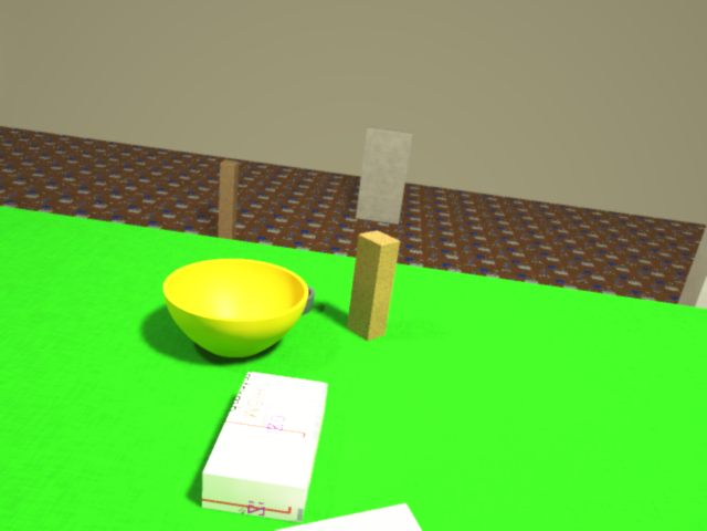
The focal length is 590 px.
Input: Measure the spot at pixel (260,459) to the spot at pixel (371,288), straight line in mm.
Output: ~210 mm.
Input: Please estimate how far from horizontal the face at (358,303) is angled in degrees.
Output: ~90°.
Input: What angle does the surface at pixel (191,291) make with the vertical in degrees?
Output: ~27°.
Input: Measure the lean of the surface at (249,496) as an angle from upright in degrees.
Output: ~0°.
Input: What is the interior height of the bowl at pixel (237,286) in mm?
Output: ~48 mm.
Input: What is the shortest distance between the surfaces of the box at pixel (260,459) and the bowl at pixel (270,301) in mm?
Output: ~34 mm.
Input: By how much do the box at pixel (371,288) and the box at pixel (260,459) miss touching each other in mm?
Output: ~116 mm.
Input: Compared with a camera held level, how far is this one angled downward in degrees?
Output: ~22°.
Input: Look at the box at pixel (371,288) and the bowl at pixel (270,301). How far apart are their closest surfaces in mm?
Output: ~46 mm.
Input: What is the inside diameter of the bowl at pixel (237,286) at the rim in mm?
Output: ~111 mm.
